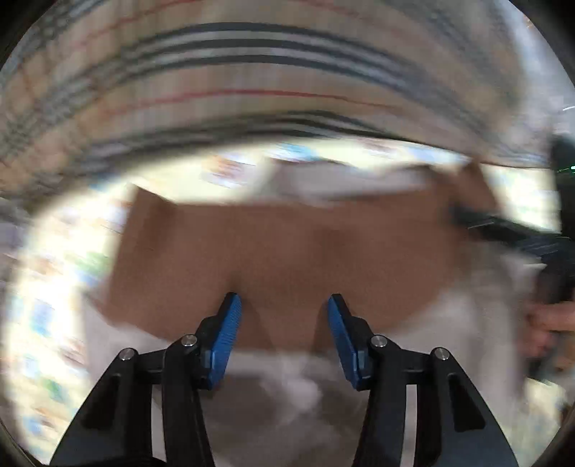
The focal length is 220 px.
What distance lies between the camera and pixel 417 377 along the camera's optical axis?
0.061 metres

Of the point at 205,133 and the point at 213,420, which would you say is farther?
the point at 205,133

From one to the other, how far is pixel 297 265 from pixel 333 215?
0.041 meters

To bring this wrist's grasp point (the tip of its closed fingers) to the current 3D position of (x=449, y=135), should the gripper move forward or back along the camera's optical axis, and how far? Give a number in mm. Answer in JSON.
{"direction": "forward", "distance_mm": 57}

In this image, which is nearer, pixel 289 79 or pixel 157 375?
pixel 157 375

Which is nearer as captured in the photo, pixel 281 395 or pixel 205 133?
pixel 281 395

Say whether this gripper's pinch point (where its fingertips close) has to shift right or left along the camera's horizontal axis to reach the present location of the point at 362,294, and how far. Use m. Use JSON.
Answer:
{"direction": "right", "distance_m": 0.046}

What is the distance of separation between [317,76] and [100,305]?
0.216 metres

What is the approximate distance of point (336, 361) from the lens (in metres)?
0.105

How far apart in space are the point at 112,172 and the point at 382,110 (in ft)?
0.762

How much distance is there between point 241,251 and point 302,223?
0.134 feet

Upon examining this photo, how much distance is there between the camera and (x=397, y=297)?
11.7 centimetres

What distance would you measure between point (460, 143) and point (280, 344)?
306 mm

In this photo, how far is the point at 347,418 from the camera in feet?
0.291

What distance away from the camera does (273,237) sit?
0.132 m

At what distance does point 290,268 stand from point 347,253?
0.116ft

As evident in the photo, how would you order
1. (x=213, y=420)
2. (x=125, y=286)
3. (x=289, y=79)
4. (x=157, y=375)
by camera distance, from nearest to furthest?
1. (x=157, y=375)
2. (x=213, y=420)
3. (x=125, y=286)
4. (x=289, y=79)

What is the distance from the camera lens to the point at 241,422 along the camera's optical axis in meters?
0.089

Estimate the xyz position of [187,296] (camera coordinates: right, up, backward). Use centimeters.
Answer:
(-5.3, -3.0, -11.3)

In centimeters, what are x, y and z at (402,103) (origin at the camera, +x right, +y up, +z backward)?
(11.3, 12.9, -15.6)

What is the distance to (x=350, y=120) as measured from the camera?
0.526ft

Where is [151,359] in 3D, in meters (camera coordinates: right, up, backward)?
(-0.052, -0.046, -0.068)

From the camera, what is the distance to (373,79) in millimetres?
135

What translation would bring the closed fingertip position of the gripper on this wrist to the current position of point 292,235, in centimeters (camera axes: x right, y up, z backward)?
(0.6, 3.9, -0.3)

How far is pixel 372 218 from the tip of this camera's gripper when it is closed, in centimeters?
7.9

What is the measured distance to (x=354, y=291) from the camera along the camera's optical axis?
0.391ft

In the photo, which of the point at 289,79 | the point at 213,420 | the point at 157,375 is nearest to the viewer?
the point at 157,375
